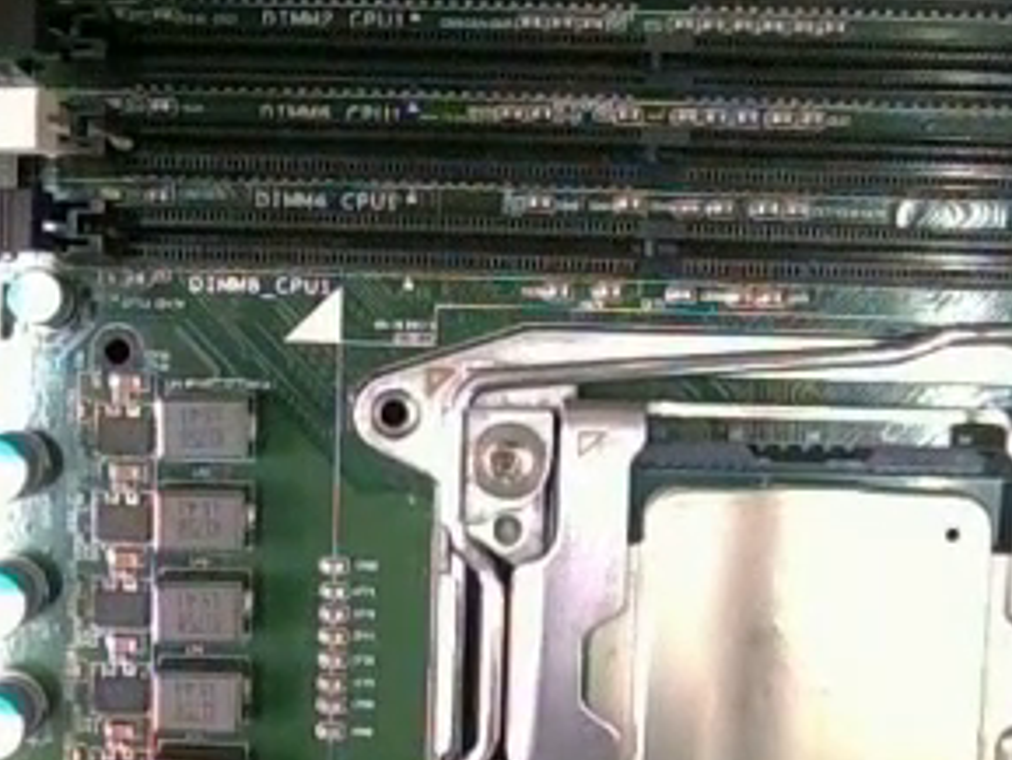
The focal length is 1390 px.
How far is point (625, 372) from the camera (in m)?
0.159
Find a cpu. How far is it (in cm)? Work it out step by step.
Location: (824, 674)
Opposite edges: (619, 667), (986, 686)
Size in pixels = √((986 - 619)² + (686 - 667)²) = 367 px
Physical size ≈ 4.1 cm
Depth = focal length × physical size / size in pixels = 1390 × 4.1 / 367 = 15.5 cm
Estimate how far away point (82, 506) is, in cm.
16.4
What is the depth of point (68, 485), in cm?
16.4
